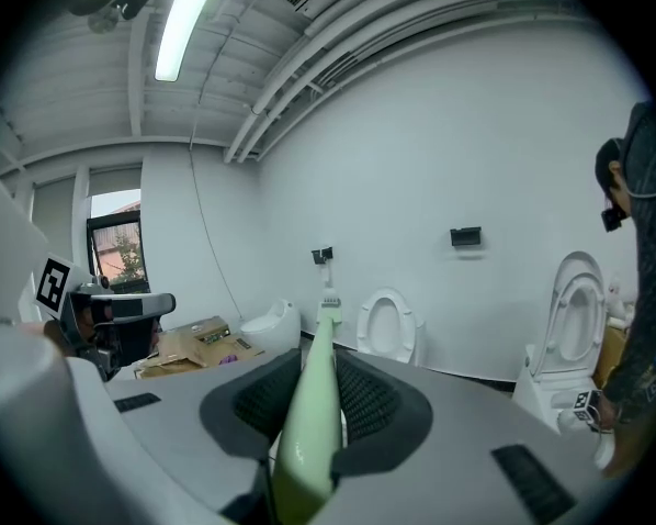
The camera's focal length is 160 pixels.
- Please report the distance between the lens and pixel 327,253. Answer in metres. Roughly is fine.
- Around 1.52 m.
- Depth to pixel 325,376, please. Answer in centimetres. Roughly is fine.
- Estimated at 9 cm.
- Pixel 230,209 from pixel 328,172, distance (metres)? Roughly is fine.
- Just about 1.40 m.
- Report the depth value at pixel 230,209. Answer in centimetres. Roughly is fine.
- Pixel 230,209 sits about 196 cm away.
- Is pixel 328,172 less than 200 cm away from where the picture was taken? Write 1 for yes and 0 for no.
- 1
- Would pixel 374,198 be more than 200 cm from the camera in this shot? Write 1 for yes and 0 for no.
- 0
